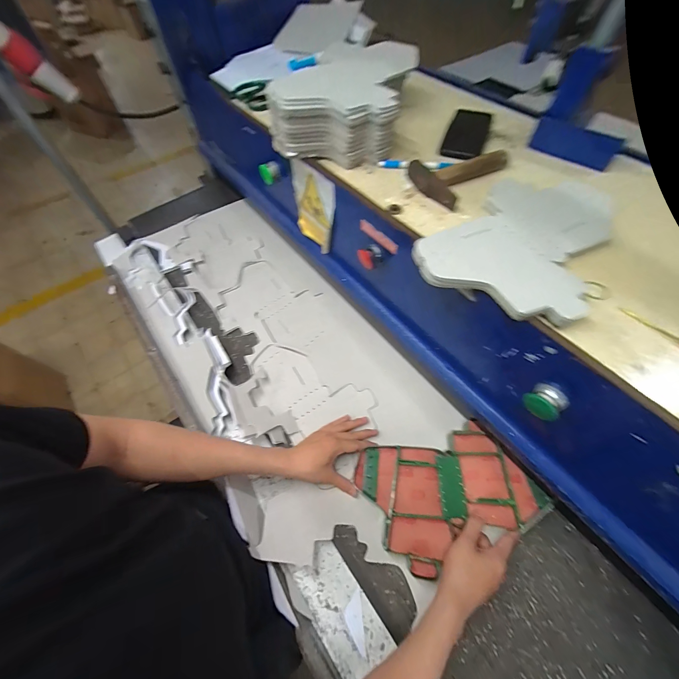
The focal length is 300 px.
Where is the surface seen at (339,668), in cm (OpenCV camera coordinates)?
(0.0, 48.3, 43.9)

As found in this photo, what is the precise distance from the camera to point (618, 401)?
31.3 centimetres

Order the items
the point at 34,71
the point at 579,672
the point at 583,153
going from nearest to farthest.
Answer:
the point at 579,672
the point at 583,153
the point at 34,71

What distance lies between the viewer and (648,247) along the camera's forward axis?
397 mm

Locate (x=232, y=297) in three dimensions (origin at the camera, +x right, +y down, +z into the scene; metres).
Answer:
(-0.266, -0.104, 0.744)

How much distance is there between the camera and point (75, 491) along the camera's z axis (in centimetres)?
22.3

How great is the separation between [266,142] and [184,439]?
0.58m

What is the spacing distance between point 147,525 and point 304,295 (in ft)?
1.82

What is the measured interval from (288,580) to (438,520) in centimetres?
26.3

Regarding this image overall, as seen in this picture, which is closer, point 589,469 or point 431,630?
point 431,630

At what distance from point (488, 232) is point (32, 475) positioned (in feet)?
1.67

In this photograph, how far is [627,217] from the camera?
1.378ft

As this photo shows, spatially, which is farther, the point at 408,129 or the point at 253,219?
the point at 253,219

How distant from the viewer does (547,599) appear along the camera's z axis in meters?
0.45

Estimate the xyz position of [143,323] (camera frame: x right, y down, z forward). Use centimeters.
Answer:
(-48.0, -3.9, 73.1)

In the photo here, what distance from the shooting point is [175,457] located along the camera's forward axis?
1.366ft

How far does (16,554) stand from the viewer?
17.0 cm

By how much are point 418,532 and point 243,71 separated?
1195mm

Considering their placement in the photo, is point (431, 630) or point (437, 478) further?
point (437, 478)

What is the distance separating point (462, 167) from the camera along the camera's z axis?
0.48 metres

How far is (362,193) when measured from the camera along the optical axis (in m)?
0.48

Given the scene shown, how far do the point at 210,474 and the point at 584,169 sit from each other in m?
0.78

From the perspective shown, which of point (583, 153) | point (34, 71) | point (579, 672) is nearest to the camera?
point (579, 672)
